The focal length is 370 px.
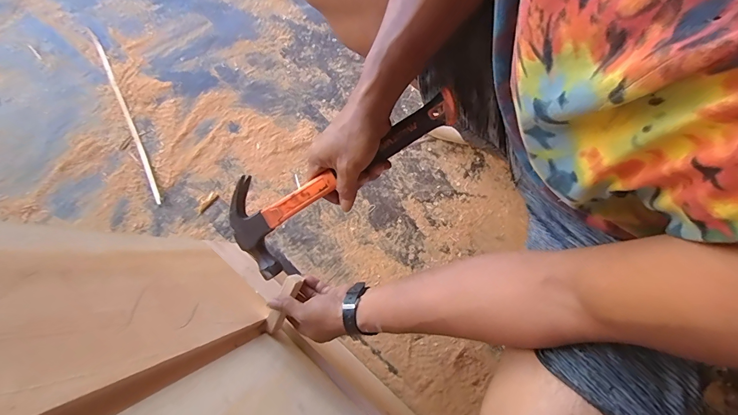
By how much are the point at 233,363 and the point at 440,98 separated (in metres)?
0.390

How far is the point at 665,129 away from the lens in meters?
0.181

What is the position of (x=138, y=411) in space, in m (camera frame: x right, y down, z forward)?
(-0.166, 0.147, 0.263)

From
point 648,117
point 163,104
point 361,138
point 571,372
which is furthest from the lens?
point 163,104

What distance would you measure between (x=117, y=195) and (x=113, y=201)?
0.016m

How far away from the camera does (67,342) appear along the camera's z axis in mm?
255

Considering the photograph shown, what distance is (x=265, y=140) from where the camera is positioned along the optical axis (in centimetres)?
81.6

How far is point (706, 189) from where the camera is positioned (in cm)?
16.9

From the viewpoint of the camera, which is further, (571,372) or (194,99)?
(194,99)

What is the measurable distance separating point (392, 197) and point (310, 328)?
367 millimetres

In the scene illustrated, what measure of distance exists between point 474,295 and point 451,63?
11.52 inches

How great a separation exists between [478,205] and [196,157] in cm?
62.4

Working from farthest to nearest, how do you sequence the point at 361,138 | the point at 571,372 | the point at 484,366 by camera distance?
the point at 484,366
the point at 361,138
the point at 571,372

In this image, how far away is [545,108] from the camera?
25.7 cm

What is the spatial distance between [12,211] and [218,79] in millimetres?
527

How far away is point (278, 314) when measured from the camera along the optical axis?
539 mm

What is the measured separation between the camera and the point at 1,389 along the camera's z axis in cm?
19.8

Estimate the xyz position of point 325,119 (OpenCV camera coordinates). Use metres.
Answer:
(-0.098, -0.197, 0.826)

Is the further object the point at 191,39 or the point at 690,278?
the point at 191,39

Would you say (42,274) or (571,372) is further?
(571,372)

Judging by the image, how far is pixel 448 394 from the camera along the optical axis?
0.693 metres

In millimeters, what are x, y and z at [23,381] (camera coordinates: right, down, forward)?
(-197, 100, 210)

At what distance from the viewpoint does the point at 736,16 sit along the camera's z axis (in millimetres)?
142
